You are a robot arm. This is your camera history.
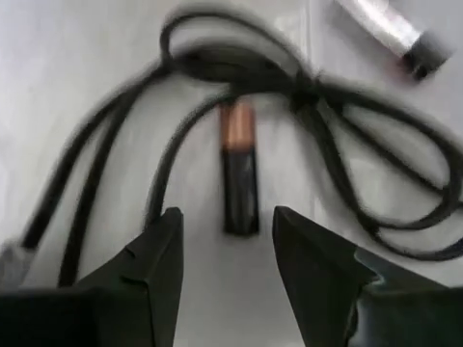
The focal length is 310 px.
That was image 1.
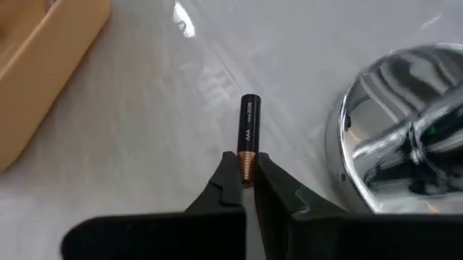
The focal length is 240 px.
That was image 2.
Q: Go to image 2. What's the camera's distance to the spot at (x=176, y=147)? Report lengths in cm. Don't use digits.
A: twelve centimetres
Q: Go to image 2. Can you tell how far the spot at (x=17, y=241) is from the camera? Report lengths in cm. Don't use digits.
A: eleven centimetres
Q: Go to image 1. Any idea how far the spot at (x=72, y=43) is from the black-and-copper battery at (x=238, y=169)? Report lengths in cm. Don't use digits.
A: nine centimetres
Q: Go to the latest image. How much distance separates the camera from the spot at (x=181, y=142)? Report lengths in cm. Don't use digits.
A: twelve centimetres
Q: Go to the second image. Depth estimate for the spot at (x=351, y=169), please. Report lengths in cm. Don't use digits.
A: ten centimetres
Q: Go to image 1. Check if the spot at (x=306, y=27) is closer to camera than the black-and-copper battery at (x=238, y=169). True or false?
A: false
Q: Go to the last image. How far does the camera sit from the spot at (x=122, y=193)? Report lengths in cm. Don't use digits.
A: twelve centimetres
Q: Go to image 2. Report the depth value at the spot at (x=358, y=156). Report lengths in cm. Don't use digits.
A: ten centimetres
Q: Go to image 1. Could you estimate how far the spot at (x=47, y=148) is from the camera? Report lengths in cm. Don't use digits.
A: twelve centimetres
